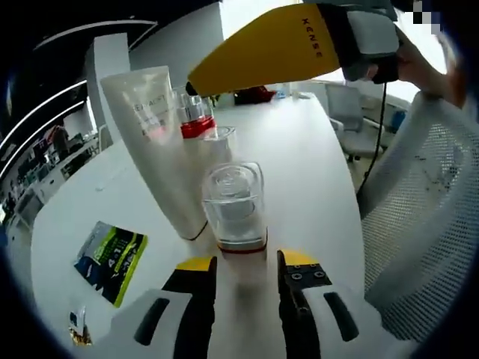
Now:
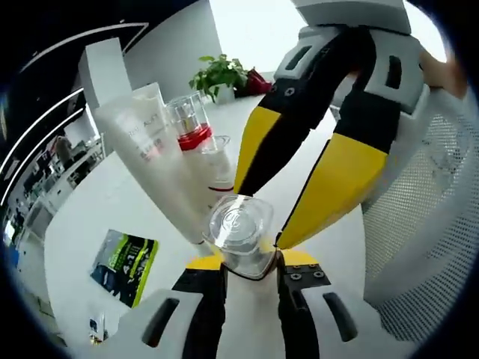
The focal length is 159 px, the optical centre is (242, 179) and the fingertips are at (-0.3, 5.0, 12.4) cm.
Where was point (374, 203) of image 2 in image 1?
[371, 212]
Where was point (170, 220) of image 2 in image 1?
[162, 209]
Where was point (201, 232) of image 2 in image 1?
[194, 227]
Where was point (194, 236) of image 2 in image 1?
[186, 230]
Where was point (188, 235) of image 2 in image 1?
[180, 229]
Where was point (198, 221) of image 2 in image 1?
[193, 214]
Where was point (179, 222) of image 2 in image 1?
[172, 213]
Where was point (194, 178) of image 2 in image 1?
[193, 167]
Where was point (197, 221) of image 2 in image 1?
[192, 213]
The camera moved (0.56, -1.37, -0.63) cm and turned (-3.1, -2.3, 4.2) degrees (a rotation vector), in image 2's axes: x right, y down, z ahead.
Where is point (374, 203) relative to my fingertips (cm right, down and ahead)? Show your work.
Same point in image 1: (371, 212)
Lens distortion: too large to triangulate
Estimated depth ≈ 16.6 cm
Right of the camera ≈ 18.8 cm
Down from the camera ≈ 3.3 cm
From the fingertips = (right, down, depth) − fingertips = (18.8, 3.3, 16.6) − (-0.3, 5.0, 12.4) = (19.1, -1.7, 4.2) cm
Between the fingers? no
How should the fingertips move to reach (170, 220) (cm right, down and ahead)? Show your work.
Same point in image 1: (162, 209)
Lens distortion: small
With the camera's turn undone = (162, 209) rotated by (3.1, 2.3, -4.2) degrees = (173, 205)
Disparity in y = 205 − 220 = -15 px
Pixels from centre = 205 − 179 = 26 px
Depth = (focal length × move down − pixels from centre × move ahead) / disparity = (159 × (-1.37) − 26 × (-0.63)) / (-15) = (-217.83 − (-16.38)) / (-15) = -201.45 / (-15) = 13.4 cm
Right of the camera ≈ -6.7 cm
Down from the camera ≈ 3.8 cm
From the fingertips = (right, down, depth) − fingertips = (-6.7, 3.8, 13.4) − (-0.3, 5.0, 12.4) = (-6.4, -1.2, 1.0) cm
Between the fingers? no
